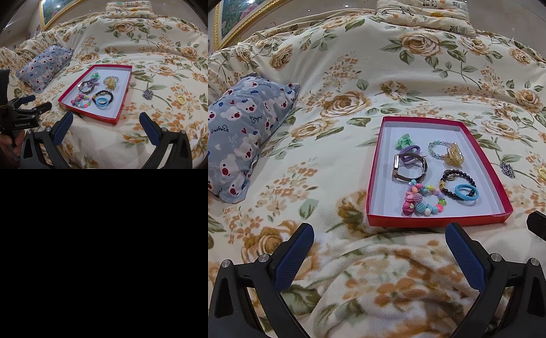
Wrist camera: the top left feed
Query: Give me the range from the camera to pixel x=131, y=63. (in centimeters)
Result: 44.9 centimeters
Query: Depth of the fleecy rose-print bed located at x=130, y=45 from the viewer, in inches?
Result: 20.3 inches
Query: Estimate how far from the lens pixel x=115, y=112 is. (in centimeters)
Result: 21.2 centimeters
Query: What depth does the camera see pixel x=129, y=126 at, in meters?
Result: 0.161 meters
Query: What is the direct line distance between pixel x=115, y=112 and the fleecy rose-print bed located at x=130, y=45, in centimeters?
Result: 51.8 centimeters
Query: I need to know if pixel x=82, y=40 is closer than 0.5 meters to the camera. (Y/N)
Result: N
